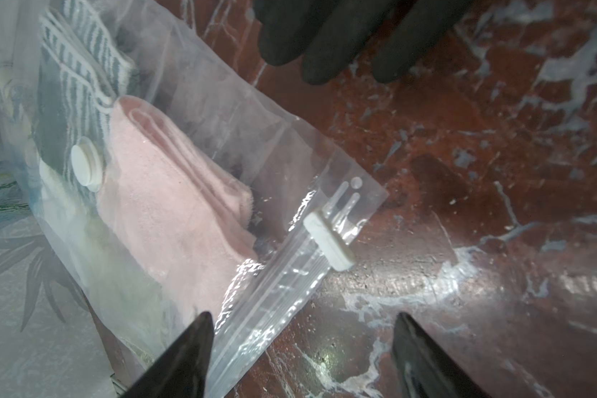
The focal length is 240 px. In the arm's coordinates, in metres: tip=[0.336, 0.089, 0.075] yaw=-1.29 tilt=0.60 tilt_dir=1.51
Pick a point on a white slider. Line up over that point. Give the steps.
White slider: at (328, 241)
Spot straight below the gripper: (363, 246)
Offset right in the image ≈ -0.008 m
Offset up in the image ≈ 0.015 m
Image right, in the arm's axes = (cos(yaw), sin(yaw)) = (cos(-1.29), sin(-1.29)) = (0.277, -0.961)
Image up, in the arm's axes = (-sin(yaw), cos(yaw)) = (0.961, 0.277)
Move = offset right × image right + offset up × image up = -0.008 × (0.277, -0.961) + 0.015 × (0.961, 0.277) = (0.012, 0.012) m
Goal = tip + move = (0.336, 0.089) + (0.012, 0.012) = (0.348, 0.101) m
Length of the move = √(0.012² + 0.012²) = 0.017 m
Lined up already (within 0.02 m)? 0.017 < 0.02, so yes
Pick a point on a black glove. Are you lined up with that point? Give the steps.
Black glove: at (338, 23)
Spot straight below the gripper: (363, 246)
Offset right in the image ≈ -0.013 m
Offset up in the image ≈ 0.110 m
Image right, in the arm's axes = (cos(yaw), sin(yaw)) = (cos(-1.29), sin(-1.29)) = (0.277, -0.961)
Image up, in the arm's axes = (-sin(yaw), cos(yaw)) = (0.961, 0.277)
Move = offset right × image right + offset up × image up = -0.013 × (0.277, -0.961) + 0.110 × (0.961, 0.277) = (0.102, 0.043) m
Goal = tip + move = (0.336, 0.089) + (0.102, 0.043) = (0.438, 0.132) m
Length of the move = √(0.102² + 0.043²) = 0.111 m
Lined up (within 0.02 m)? 0.111 ≥ 0.02, so no
